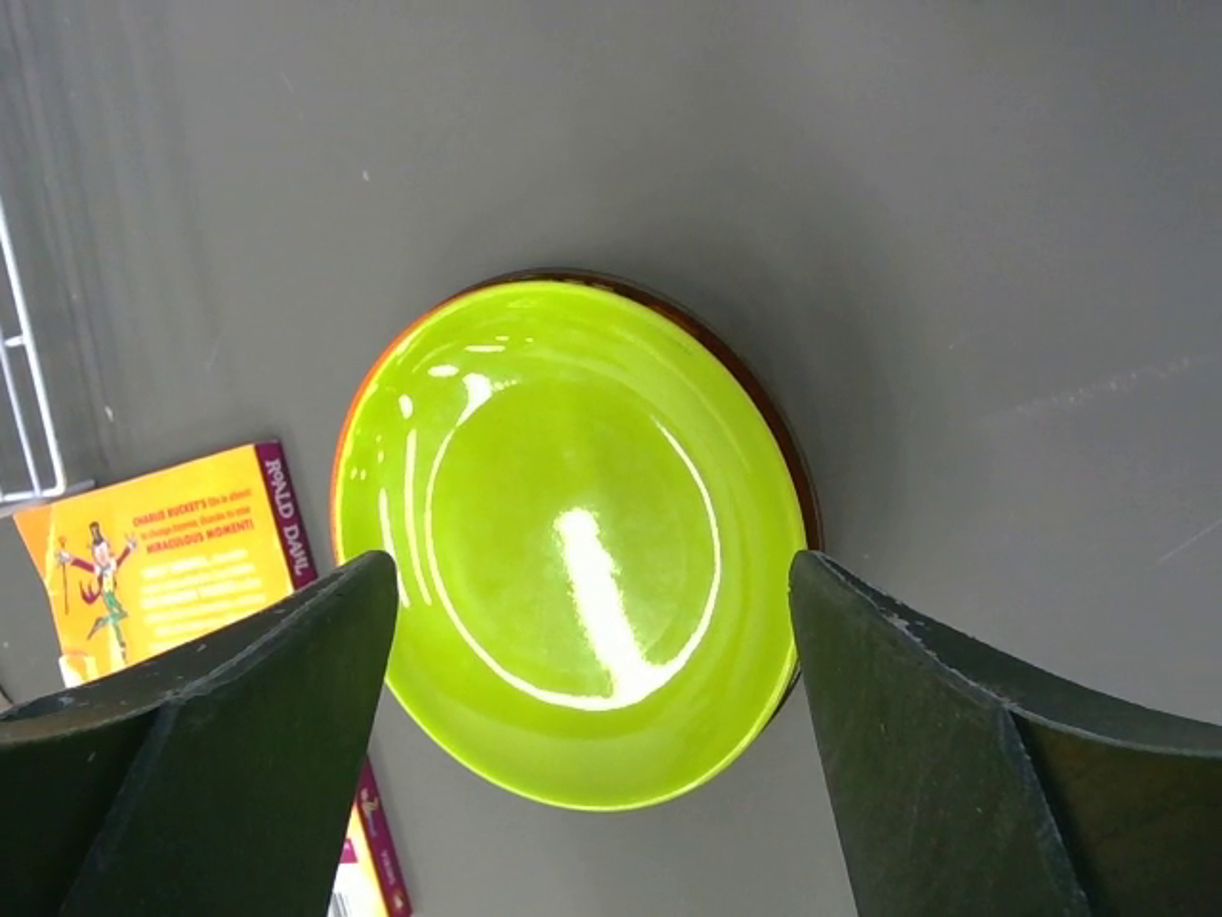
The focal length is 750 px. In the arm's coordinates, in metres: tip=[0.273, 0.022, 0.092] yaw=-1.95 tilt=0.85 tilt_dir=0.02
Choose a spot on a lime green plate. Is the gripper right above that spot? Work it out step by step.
Lime green plate: pixel (575, 486)
Where the gripper would land: (690, 514)
Gap right in the image ≈ -0.036 m
Gap up in the image ≈ 0.005 m
Image right, in the arm's axes = (cos(yaw), sin(yaw)) = (cos(-1.95), sin(-1.95)) = (-0.370, -0.929)
Image up, in the arm's axes = (-sin(yaw), cos(yaw)) = (0.929, -0.370)
Move = gap right · image right + gap up · image up = -0.036 · (-0.370, -0.929) + 0.005 · (0.929, -0.370) = (0.018, 0.032) m
Target = tip + move = (0.273, 0.022) + (0.018, 0.032) = (0.291, 0.054) m
Distance to move = √(0.018² + 0.032²) = 0.037 m
Lined up (within 0.02 m)? 0.037 ≥ 0.02, so no
